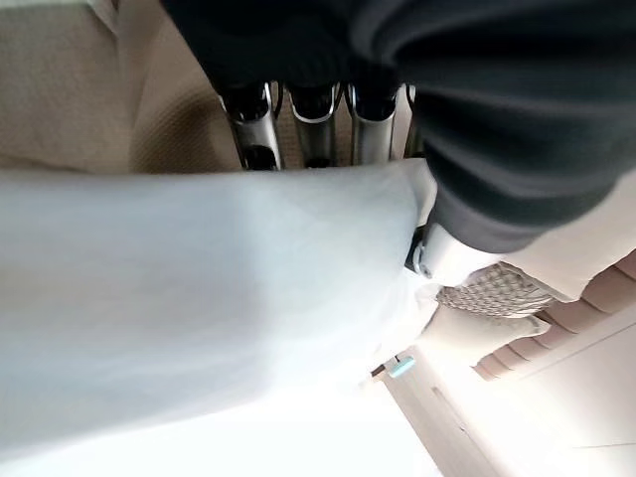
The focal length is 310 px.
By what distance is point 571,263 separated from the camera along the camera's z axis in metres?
0.836

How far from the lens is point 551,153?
11.5 centimetres

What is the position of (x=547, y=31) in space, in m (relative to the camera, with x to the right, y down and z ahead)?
(0.062, -0.063, 0.086)

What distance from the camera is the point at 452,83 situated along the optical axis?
110mm

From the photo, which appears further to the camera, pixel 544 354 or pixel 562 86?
pixel 544 354

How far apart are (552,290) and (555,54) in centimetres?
102.4

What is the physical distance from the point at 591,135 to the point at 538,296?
102.8 cm

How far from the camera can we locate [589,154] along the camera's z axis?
112 mm

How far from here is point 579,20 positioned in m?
0.082

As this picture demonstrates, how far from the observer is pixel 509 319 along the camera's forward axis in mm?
1097

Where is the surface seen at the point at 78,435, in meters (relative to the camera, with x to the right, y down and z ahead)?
(-0.145, 0.105, 0.181)

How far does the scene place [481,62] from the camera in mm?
99

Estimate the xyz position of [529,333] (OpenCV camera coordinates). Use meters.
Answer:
(0.734, 0.276, 1.118)

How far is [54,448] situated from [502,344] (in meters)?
1.342

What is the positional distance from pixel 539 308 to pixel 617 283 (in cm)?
21.3

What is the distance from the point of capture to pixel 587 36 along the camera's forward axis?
8.4 cm

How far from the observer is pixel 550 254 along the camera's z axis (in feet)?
2.765

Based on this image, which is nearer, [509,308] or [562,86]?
[562,86]

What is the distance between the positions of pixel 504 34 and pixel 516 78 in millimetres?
14

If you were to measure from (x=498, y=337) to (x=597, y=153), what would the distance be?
1.235 m
